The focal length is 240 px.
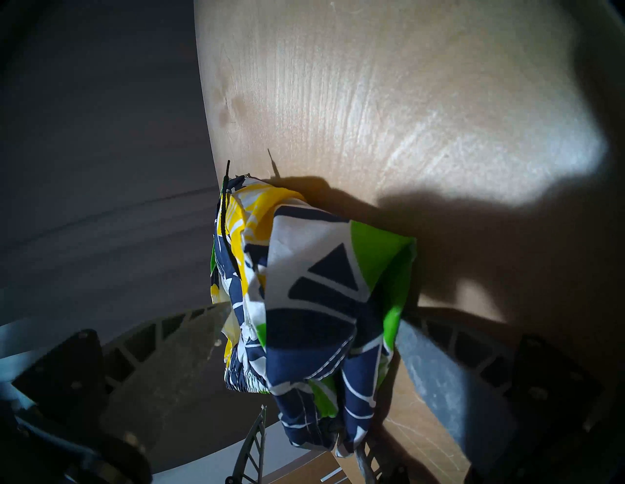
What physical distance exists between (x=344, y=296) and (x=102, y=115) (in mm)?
971

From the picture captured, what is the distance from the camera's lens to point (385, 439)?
0.544 ft

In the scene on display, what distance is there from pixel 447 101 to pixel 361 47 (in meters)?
0.043

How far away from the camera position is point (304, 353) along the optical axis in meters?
0.070

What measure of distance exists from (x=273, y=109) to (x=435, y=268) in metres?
0.146

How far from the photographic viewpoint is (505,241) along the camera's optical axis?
0.202ft

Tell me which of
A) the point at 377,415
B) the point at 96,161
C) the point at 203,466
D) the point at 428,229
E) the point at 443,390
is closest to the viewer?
the point at 443,390

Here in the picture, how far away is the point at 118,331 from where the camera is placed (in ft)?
3.451

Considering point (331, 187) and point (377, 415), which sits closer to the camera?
point (331, 187)

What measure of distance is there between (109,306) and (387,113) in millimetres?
1347

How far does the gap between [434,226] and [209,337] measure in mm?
95

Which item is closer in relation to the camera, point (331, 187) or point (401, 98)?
point (401, 98)

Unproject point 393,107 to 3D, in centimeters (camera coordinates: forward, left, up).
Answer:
(8.1, -3.0, 4.8)

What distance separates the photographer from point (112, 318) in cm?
100.5

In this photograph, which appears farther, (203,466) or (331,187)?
(203,466)

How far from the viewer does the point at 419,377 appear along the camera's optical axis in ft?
0.256

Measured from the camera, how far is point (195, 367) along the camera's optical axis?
0.079 meters

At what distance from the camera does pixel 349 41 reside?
86 millimetres

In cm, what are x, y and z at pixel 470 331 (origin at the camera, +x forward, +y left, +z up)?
(7.0, -5.2, -2.9)

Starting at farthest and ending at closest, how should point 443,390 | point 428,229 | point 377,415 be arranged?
1. point 377,415
2. point 428,229
3. point 443,390

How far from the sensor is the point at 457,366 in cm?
6.0

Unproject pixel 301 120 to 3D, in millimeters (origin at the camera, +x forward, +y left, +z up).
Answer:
(135, 4, 70)

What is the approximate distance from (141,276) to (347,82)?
3.908ft
